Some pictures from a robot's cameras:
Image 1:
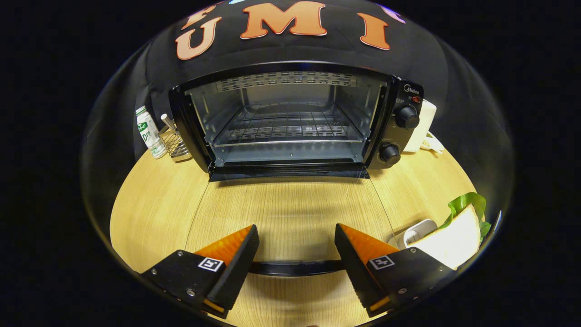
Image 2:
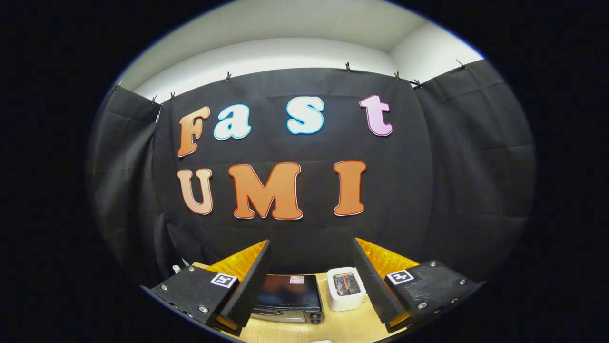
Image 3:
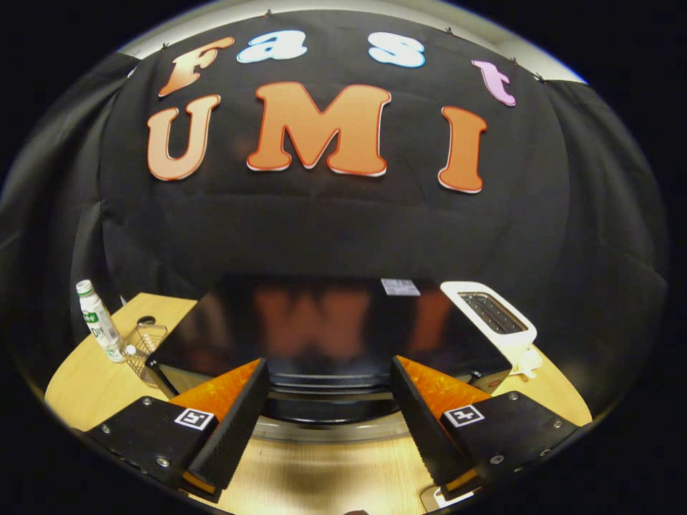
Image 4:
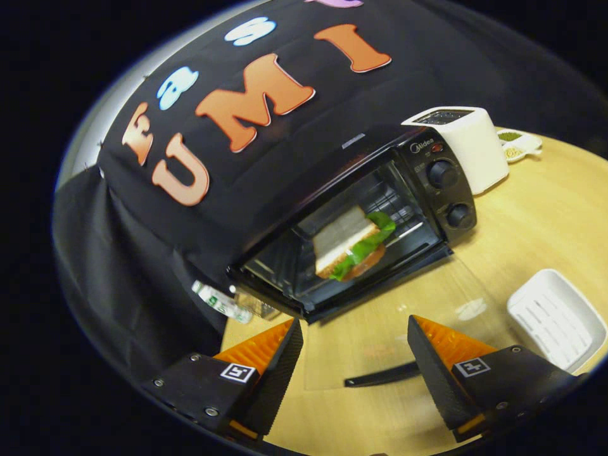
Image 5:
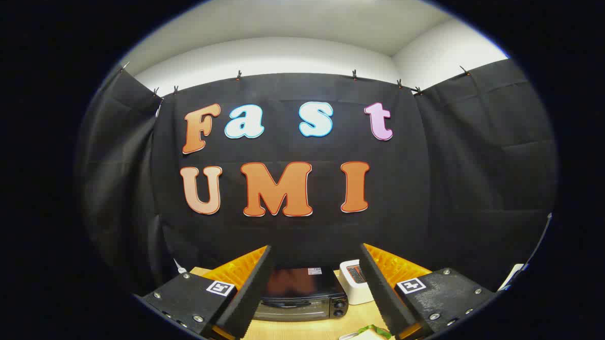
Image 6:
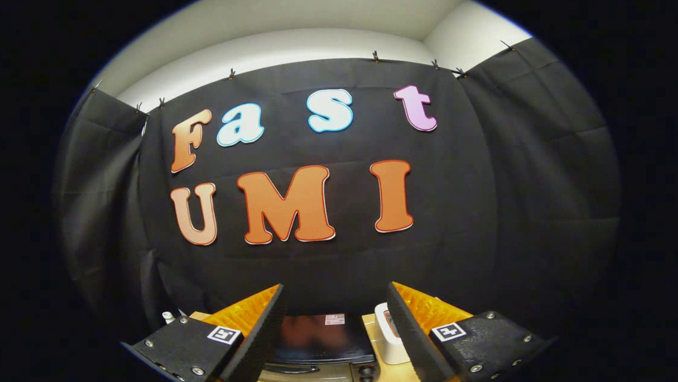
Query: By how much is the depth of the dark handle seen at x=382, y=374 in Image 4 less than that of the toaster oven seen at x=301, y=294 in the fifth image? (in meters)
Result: 0.187
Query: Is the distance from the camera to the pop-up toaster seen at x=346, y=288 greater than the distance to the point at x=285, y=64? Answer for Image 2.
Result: no
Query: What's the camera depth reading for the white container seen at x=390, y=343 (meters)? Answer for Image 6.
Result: 0.293
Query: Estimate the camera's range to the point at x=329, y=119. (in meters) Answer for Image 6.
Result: 0.745
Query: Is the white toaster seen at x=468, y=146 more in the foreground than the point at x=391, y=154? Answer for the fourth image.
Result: no
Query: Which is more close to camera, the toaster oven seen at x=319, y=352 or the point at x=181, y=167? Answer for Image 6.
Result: toaster oven seen at x=319, y=352
